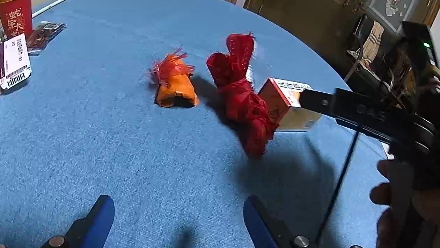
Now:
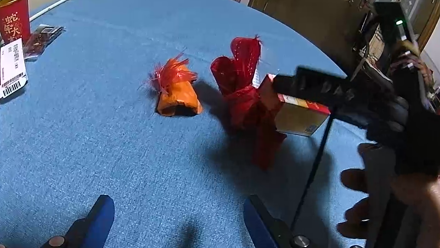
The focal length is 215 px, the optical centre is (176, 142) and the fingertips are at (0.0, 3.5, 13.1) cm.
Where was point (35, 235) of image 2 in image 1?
[38, 218]
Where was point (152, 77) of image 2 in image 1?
[151, 71]
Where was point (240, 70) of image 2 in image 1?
[235, 64]
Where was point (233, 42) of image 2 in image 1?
[228, 38]
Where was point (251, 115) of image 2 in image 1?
[245, 107]
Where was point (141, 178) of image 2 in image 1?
[142, 163]
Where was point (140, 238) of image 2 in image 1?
[141, 218]
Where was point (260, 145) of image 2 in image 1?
[254, 135]
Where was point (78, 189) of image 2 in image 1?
[81, 173]
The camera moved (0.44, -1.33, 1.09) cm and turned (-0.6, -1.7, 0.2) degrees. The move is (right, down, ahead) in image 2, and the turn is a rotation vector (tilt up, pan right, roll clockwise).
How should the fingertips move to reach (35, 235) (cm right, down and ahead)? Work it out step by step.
Same point in image 1: (38, 218)
Lens distortion: too large to triangulate
Estimated depth ≈ 12.5 cm
Right of the camera ≈ -10.7 cm
Down from the camera ≈ 7.0 cm
Offset = (right, down, depth) - fingertips = (-10.7, 7.0, 12.5) - (0.0, 3.5, 13.1) = (-10.7, 3.5, -0.6) cm
Would closing now pinch that exact spot? no
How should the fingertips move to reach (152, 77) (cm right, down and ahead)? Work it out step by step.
Same point in image 1: (151, 71)
Lens distortion: small
Corrected for the turn = (151, 71) rotated by (0.6, 1.7, -0.2) degrees = (157, 69)
Shift in y = 69 - 77 = -8 px, too small to triangulate
Estimated depth ≈ 24.6 cm
Right of the camera ≈ -2.9 cm
Down from the camera ≈ -7.8 cm
Offset = (right, down, depth) - fingertips = (-2.9, -7.8, 24.6) - (0.0, 3.5, 13.1) = (-2.9, -11.3, 11.5) cm
Would closing now pinch that exact spot? no
